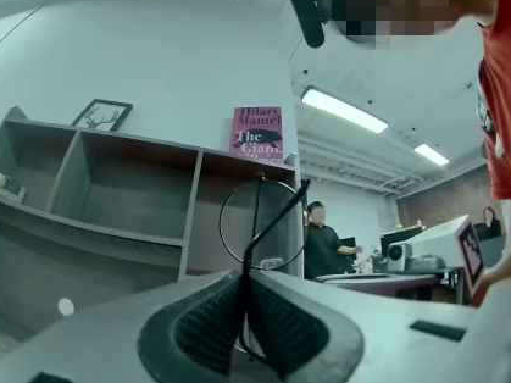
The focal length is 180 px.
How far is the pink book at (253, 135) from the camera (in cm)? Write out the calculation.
True size ≈ 15.4 cm
Edge pixels: (232, 135), (282, 135)
Size in the image = 282 - 232 = 50 px
Depth = focal length · true size / size in the image = 180 · 15.4 / 50 = 55.4 cm
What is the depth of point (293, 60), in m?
1.73
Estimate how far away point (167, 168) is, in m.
0.51
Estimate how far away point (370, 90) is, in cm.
187.8
